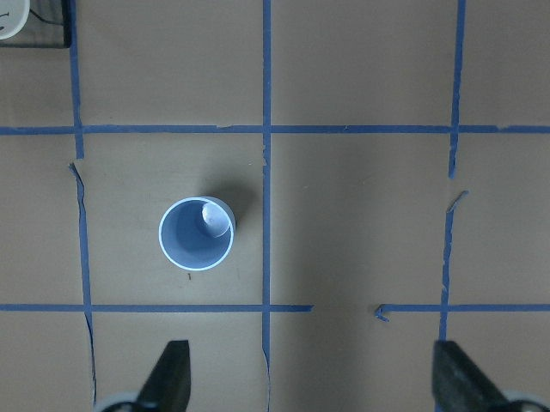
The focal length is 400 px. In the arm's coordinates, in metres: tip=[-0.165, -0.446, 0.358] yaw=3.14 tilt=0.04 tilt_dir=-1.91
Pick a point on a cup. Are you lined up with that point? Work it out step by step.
Cup: pixel (198, 225)
Spot straight below the gripper: (285, 230)
Offset right in the image ≈ -0.114 m
Offset up in the image ≈ 0.010 m
Image right, in the arm's axes = (cos(yaw), sin(yaw)) = (cos(3.14), sin(3.14)) = (-1.000, 0.002)
Image up, in the arm's axes = (-sin(yaw), cos(yaw)) = (-0.002, -1.000)
Move = offset right · image right + offset up · image up = -0.114 · (-1.000, 0.002) + 0.010 · (-0.002, -1.000) = (0.114, -0.010) m
Goal = tip + move = (-0.165, -0.446) + (0.114, -0.010) = (-0.051, -0.456) m
Length of the move = √(0.114² + (-0.010)²) = 0.114 m
Lined up (within 0.02 m)? 0.114 ≥ 0.02, so no
